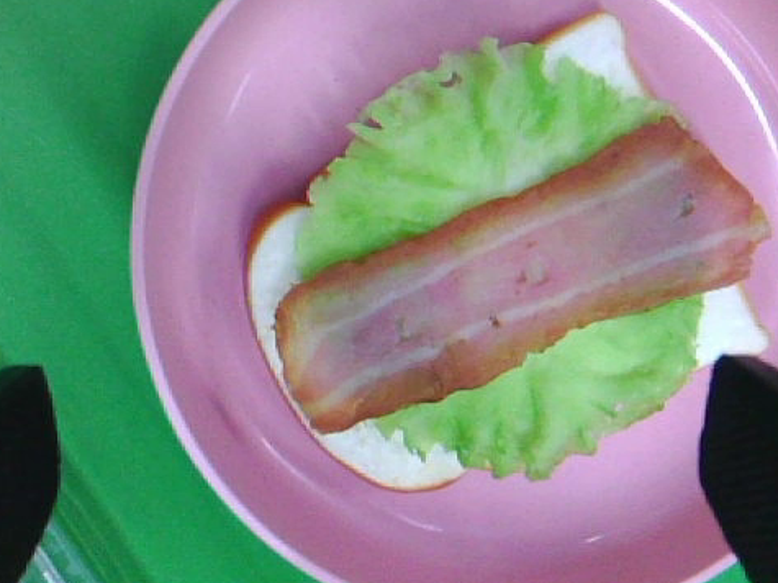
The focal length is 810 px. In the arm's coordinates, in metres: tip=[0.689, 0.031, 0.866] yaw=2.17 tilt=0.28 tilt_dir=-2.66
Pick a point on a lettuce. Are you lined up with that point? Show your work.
Lettuce: at (477, 126)
Going straight down, the gripper lands at: (358, 289)
Offset right in the image ≈ 0.032 m
Offset up in the image ≈ 0.045 m
Image right, in the arm's axes = (cos(yaw), sin(yaw)) = (cos(2.17), sin(2.17)) = (-0.564, 0.826)
Image up, in the arm's axes = (-sin(yaw), cos(yaw)) = (-0.826, -0.564)
Move = offset right × image right + offset up × image up = 0.032 × (-0.564, 0.826) + 0.045 × (-0.826, -0.564) = (-0.055, 0.001) m
Target = tip + move = (0.689, 0.031) + (-0.055, 0.001) = (0.634, 0.032) m
Distance to move = √((-0.055)² + 0.001²) = 0.055 m
Lined up (within 0.02 m)? 0.055 ≥ 0.02, so no
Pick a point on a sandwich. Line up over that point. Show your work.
Sandwich: at (497, 285)
Going straight down, the gripper lands at: (358, 289)
Offset right in the image ≈ 0.039 m
Offset up in the image ≈ 0.002 m
Image right, in the arm's axes = (cos(yaw), sin(yaw)) = (cos(2.17), sin(2.17)) = (-0.564, 0.826)
Image up, in the arm's axes = (-sin(yaw), cos(yaw)) = (-0.826, -0.564)
Move = offset right × image right + offset up × image up = 0.039 × (-0.564, 0.826) + 0.002 × (-0.826, -0.564) = (-0.024, 0.031) m
Target = tip + move = (0.689, 0.031) + (-0.024, 0.031) = (0.665, 0.062) m
Distance to move = √((-0.024)² + 0.031²) = 0.039 m
Lined up before moving (within 0.02 m)? 0.039 ≥ 0.02, so no
